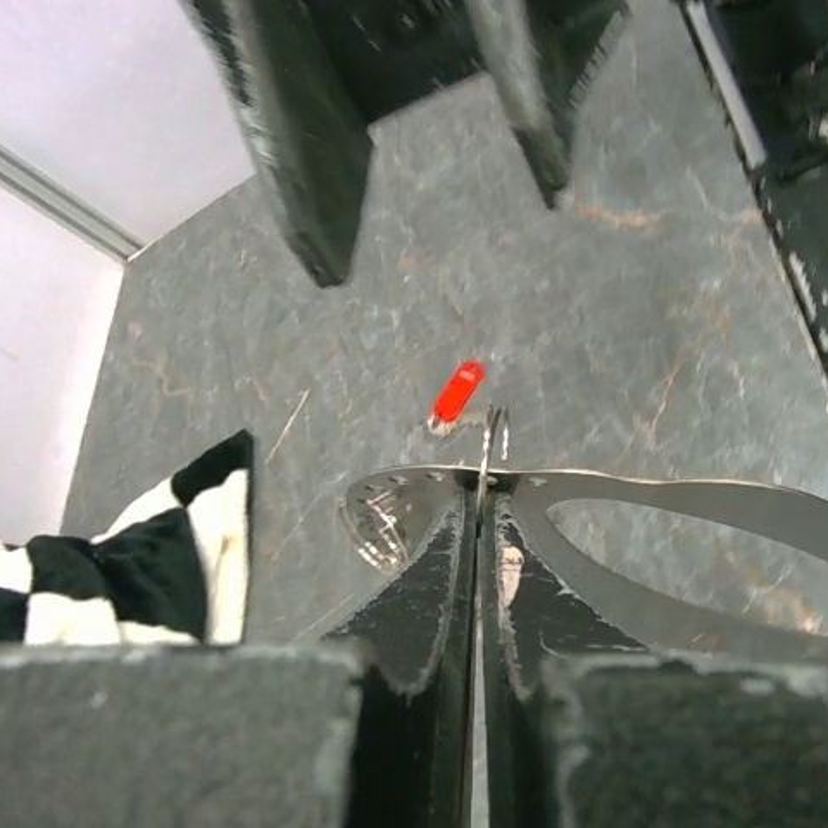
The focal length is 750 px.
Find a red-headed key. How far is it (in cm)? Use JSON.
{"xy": [464, 380], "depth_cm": 52.1}
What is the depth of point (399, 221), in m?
0.65
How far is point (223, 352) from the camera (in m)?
0.71
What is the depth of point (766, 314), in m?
0.42
